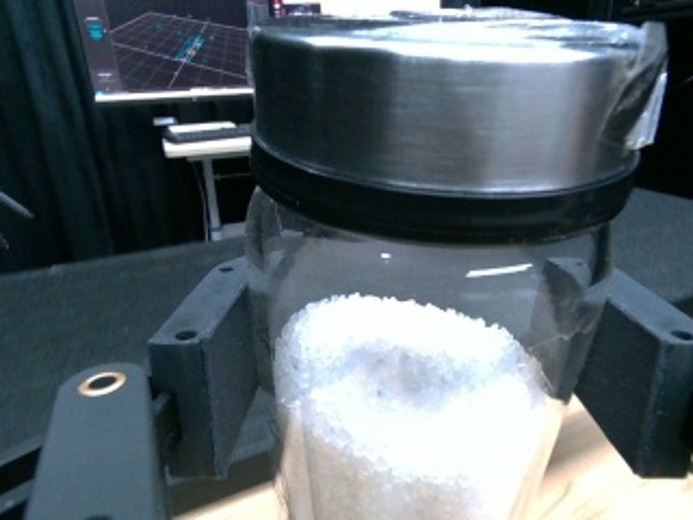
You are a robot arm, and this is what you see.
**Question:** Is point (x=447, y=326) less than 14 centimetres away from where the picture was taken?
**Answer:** Yes.

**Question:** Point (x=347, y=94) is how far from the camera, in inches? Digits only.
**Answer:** 2.4

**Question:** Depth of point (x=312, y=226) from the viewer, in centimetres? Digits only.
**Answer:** 7.2

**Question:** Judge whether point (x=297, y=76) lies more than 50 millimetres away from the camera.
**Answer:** Yes.

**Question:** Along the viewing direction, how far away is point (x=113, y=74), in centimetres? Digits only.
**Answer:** 145.6

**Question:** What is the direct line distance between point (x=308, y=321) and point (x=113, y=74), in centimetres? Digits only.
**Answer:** 165.4

